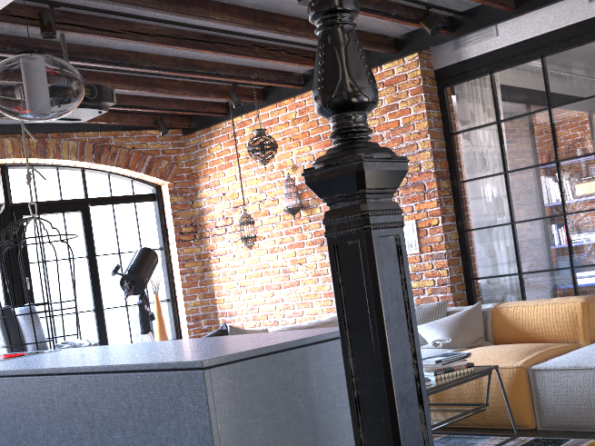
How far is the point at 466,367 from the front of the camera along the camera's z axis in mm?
4009

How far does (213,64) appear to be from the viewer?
624cm

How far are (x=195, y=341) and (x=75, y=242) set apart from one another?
142ft

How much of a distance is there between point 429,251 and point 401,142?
0.88 m

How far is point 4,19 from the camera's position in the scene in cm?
457

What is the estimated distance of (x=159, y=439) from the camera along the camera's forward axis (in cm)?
207

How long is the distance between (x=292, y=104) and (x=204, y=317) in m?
2.36

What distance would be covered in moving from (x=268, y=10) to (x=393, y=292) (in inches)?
144

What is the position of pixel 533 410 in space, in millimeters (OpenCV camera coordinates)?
(1298, 1029, 4309)

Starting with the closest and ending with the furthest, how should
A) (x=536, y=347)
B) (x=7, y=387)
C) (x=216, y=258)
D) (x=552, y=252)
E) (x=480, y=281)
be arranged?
(x=7, y=387) < (x=536, y=347) < (x=552, y=252) < (x=480, y=281) < (x=216, y=258)

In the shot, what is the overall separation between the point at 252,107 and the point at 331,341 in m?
5.35

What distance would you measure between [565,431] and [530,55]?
274 cm

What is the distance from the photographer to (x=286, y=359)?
211 cm

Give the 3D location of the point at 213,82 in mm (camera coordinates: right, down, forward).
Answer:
(-691, -1171, 6867)

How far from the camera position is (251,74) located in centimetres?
650

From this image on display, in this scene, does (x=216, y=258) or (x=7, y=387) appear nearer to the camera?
(x=7, y=387)

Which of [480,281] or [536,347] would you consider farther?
[480,281]

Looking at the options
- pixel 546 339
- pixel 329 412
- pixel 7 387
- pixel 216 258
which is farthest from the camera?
pixel 216 258

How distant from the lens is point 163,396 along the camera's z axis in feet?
6.71

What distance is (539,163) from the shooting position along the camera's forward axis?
5640 millimetres

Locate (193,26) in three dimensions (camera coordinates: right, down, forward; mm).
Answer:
(-664, -1267, 5355)

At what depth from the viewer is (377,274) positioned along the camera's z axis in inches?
75.2

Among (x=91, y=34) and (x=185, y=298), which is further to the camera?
(x=185, y=298)
